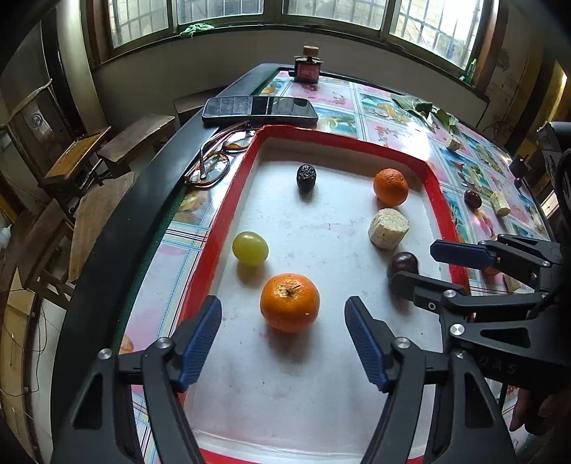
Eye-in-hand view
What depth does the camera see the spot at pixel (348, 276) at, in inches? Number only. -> 6.3
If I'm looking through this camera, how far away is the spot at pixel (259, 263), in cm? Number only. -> 15.4
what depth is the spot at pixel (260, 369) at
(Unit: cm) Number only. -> 12.2
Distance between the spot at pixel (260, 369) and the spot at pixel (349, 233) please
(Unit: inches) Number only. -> 5.0
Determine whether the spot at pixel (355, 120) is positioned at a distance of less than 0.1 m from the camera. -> No.
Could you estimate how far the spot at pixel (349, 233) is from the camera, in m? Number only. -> 0.180
